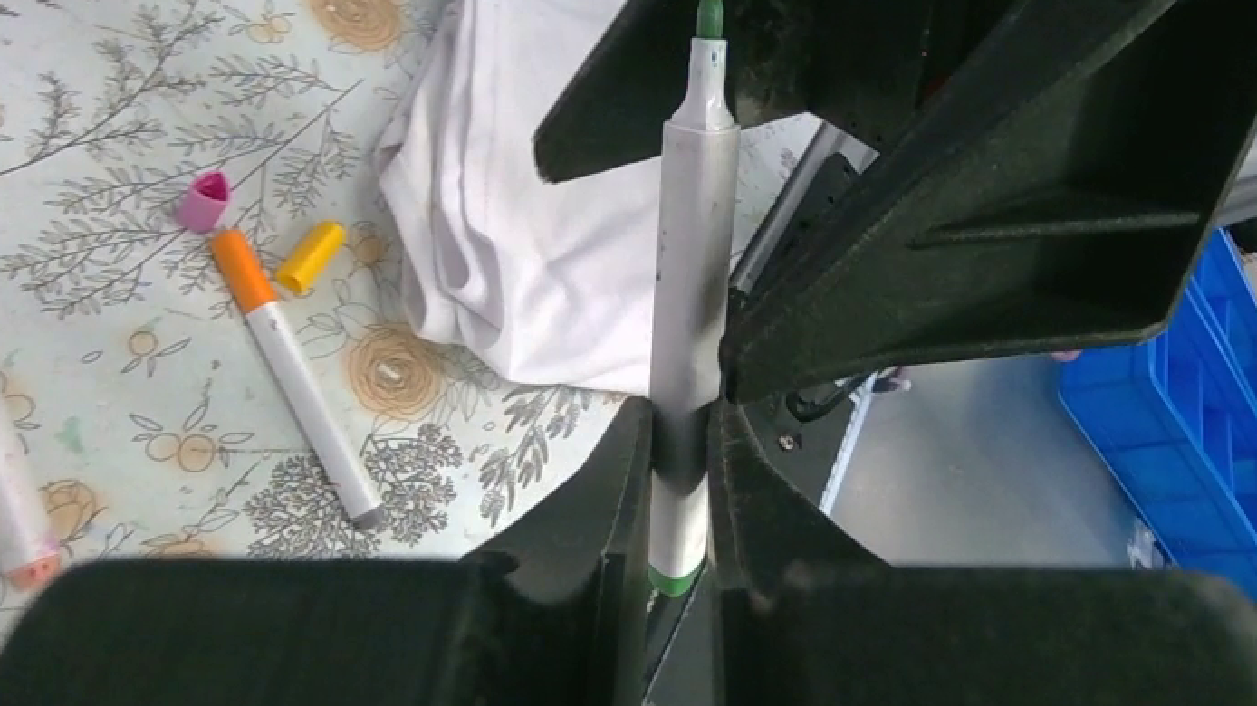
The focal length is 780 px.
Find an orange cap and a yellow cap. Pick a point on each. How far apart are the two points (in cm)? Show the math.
Orange cap: pixel (239, 265), depth ≈ 28.6 cm
Yellow cap: pixel (297, 274), depth ≈ 29.7 cm
Difference in the image plane ≈ 1.6 cm
Depth difference = 29.7 - 28.6 = 1.1 cm
Total distance = √(difference in the image plane² + depth difference²) = √(1.6² + 1.1²) = 1.9 cm
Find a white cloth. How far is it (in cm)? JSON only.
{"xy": [527, 261], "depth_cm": 36.1}
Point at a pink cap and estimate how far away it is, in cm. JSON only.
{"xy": [207, 198], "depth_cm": 26.5}
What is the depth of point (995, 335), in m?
0.132
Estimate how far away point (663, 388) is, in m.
0.136
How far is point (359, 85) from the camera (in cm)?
34.9
